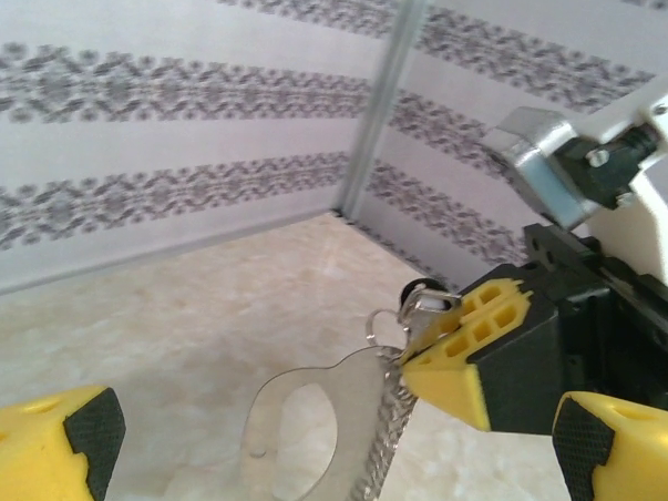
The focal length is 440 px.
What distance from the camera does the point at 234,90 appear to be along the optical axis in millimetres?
557

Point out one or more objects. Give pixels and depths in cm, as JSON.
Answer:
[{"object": "aluminium corner post", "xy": [380, 105], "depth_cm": 77.7}]

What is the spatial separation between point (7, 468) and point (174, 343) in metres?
0.41

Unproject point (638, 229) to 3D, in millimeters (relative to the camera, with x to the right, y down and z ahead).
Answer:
(109, -7, 155)

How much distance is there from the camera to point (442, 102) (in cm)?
72.2

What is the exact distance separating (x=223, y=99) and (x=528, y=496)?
0.56 meters

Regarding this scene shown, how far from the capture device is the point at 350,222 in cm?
87.8

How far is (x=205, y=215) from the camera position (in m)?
0.63

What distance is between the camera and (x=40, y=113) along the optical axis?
40.6 centimetres

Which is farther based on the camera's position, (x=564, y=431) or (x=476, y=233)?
(x=476, y=233)

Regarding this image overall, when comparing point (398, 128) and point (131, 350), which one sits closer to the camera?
point (131, 350)

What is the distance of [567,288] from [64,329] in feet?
1.45

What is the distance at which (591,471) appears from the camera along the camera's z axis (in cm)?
8.2

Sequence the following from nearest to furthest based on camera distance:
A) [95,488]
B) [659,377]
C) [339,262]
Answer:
[95,488] → [659,377] → [339,262]

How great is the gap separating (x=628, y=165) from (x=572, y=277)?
0.170 ft

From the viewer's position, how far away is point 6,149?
40.0 cm

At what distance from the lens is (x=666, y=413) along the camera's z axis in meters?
0.08

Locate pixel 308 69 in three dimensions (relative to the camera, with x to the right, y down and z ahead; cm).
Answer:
(-3.7, -26.4, 63.3)
